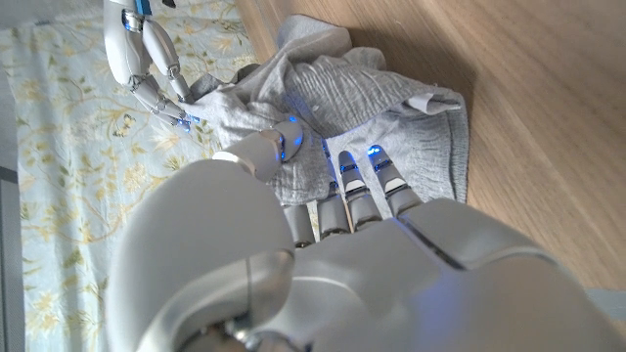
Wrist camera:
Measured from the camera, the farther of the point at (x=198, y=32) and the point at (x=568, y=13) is the point at (x=198, y=32).
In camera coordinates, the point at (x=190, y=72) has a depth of 868 millimeters.
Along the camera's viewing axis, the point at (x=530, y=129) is 152 millimeters out.
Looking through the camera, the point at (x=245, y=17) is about 897 millimeters away.
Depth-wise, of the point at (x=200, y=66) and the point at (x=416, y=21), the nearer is the point at (x=416, y=21).
